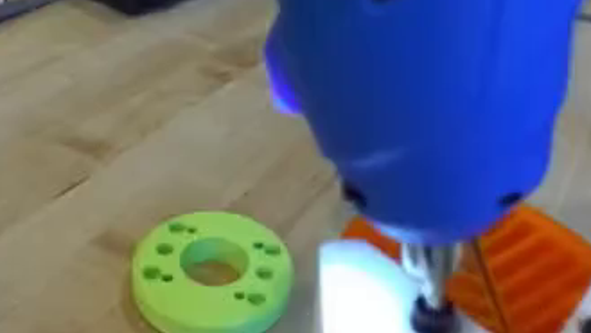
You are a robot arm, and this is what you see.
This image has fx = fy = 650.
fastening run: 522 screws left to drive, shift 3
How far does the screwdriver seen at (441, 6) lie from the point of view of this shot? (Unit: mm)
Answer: 101 millimetres.
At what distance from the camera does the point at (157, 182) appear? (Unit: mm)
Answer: 445 millimetres.
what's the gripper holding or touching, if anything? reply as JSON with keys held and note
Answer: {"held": "unclear", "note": "a blue tool with a metal tip is up close, but its grip or mount can't be seen"}
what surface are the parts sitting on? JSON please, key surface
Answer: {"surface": "light wooden tabletop"}
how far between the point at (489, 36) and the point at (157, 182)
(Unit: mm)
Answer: 365 millimetres.
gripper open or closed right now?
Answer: Can't tell, since no fingers or jaws are visible in this shot.
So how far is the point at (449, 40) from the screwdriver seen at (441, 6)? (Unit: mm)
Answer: 6 millimetres.
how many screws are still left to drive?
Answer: There are 522 screws left to drive.
